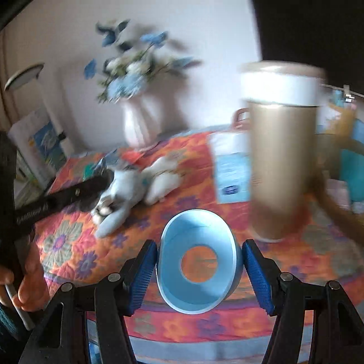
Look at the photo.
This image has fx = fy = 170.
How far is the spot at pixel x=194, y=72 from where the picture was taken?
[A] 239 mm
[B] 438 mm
[B] 438 mm
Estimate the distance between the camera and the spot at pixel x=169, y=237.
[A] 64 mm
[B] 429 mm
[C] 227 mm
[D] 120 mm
[D] 120 mm
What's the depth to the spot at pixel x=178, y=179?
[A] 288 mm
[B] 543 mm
[A] 288 mm
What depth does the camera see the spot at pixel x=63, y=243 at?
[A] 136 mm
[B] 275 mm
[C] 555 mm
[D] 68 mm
[B] 275 mm
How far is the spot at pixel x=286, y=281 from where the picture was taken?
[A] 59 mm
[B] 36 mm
[A] 59 mm
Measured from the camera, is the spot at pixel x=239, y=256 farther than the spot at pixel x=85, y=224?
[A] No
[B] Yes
[A] No
